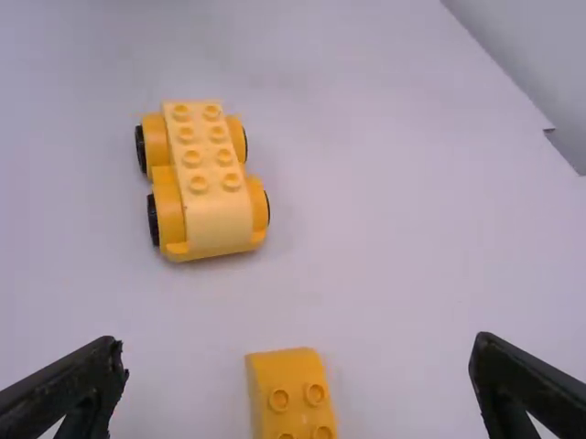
Prompt: distance from camera to pixel <568, 305>, in m? Number only.
Response: 0.259

Prompt: distance from camera to pixel <497, 194>, in m? Number only.
Response: 0.305

Prompt: distance from camera to pixel <405, 106>, in m? Number only.
Response: 0.334

Prompt: distance from camera to pixel <374, 112>, in m? Number only.
Response: 0.314

Prompt: distance from camera to pixel <59, 60>, in m? Number only.
Response: 0.241

